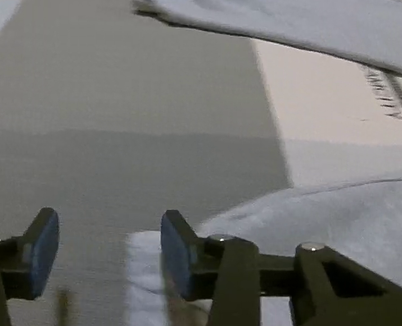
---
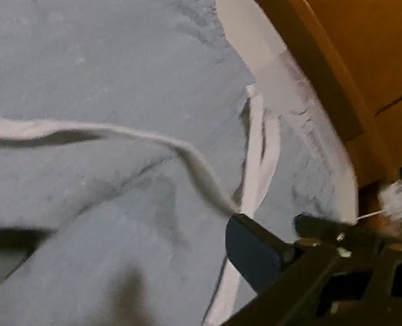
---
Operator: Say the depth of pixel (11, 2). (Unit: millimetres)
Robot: 221 millimeters.
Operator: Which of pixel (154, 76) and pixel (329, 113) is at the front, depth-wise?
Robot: Pixel (154, 76).
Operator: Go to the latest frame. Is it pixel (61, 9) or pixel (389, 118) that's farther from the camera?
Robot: Pixel (389, 118).
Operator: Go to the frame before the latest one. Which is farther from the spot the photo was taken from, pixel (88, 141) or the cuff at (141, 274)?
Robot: Pixel (88, 141).
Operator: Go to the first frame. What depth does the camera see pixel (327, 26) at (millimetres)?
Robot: 378 millimeters.
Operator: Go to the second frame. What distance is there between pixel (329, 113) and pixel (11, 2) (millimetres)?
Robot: 611 millimeters.
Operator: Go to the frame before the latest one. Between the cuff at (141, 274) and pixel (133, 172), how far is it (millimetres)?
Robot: 67 millimeters.
